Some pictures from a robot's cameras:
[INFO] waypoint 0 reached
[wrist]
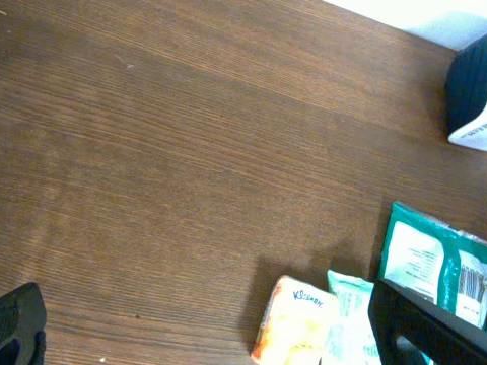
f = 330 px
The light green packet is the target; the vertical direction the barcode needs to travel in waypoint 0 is down.
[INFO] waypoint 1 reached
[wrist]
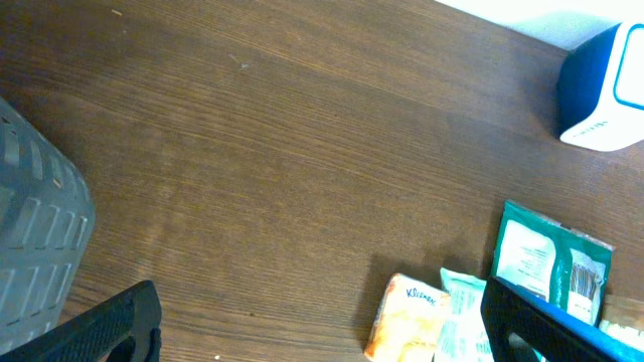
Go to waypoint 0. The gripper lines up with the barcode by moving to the right.
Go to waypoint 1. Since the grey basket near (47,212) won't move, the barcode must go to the left in the image to meet it.
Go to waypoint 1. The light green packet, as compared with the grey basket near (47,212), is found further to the right in the image.
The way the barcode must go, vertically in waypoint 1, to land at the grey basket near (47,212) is up.
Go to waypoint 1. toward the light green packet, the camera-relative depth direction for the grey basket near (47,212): farther
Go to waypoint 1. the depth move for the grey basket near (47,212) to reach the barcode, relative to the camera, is farther
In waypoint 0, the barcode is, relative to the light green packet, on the right.
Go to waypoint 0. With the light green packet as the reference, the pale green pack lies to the right in the picture.
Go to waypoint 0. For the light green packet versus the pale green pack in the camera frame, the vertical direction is down.
